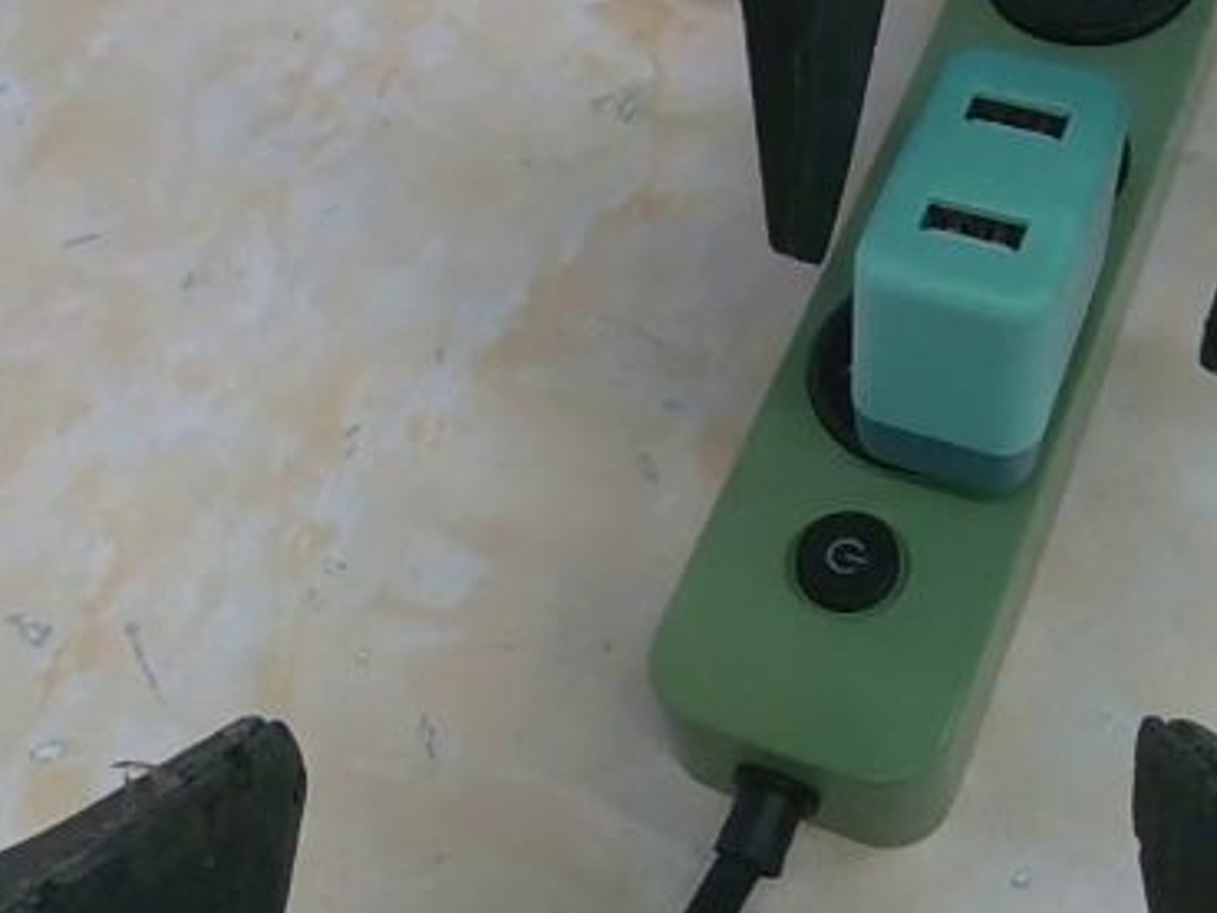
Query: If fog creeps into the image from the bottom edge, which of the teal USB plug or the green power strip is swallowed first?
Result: the green power strip
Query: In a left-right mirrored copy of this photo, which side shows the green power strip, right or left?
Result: left
